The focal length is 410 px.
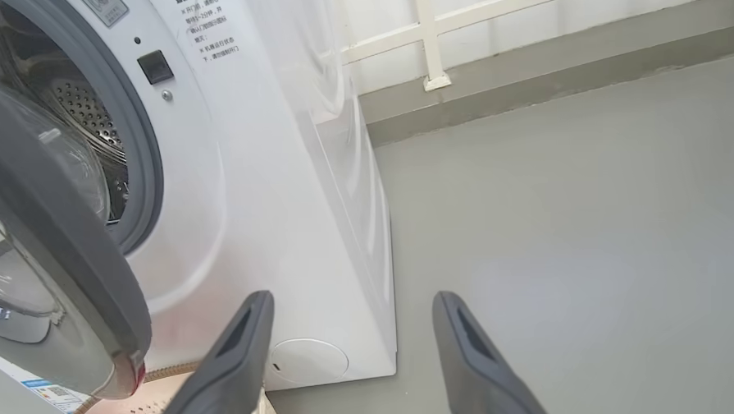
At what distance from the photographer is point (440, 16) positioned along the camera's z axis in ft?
3.49

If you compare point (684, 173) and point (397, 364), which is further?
point (684, 173)

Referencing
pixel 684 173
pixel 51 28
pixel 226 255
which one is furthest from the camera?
pixel 684 173

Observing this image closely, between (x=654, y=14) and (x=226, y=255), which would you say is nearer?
(x=226, y=255)

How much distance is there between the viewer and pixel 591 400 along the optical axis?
17.03 inches

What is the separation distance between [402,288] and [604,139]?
0.53 meters

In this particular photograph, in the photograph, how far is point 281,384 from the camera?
51.6 cm

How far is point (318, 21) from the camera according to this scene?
1.544 feet

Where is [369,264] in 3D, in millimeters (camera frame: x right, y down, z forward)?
(3, 70, 480)

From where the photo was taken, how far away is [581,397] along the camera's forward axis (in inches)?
17.24

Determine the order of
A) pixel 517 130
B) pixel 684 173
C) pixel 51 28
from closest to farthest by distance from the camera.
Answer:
1. pixel 51 28
2. pixel 684 173
3. pixel 517 130

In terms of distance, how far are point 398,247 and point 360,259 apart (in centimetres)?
31.2

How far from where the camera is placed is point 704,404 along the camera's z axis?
1.307 ft

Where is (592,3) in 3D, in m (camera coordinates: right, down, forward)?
(0.589, -0.530, 1.107)

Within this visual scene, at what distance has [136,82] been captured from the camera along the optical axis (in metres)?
0.31

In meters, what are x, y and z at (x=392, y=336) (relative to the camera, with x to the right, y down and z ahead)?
(0.033, 0.171, 0.520)

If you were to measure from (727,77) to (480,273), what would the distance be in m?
0.75

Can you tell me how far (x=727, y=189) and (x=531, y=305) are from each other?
36.4 centimetres

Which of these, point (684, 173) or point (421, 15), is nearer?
point (684, 173)

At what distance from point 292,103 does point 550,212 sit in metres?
0.55

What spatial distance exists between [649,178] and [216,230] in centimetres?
70.4

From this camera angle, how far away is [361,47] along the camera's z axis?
3.434ft

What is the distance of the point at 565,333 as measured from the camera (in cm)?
51.0
